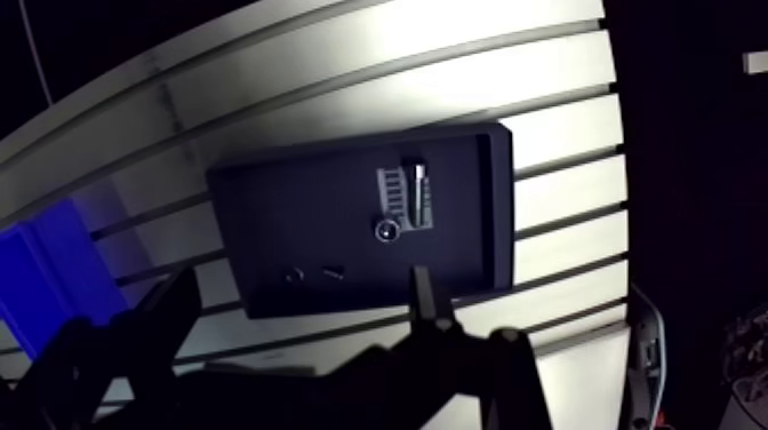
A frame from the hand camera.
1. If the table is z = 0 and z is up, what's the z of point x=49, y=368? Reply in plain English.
Its height is 232mm.
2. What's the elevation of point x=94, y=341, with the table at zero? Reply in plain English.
It's 211mm up.
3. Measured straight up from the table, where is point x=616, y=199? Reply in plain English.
It's 0mm up.
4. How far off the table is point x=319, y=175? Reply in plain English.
Its height is 0mm.
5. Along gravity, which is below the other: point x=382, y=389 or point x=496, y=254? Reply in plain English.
Point x=496, y=254 is lower.
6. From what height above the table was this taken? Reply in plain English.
The camera is at 305mm.
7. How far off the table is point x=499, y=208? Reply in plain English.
It's 24mm up.
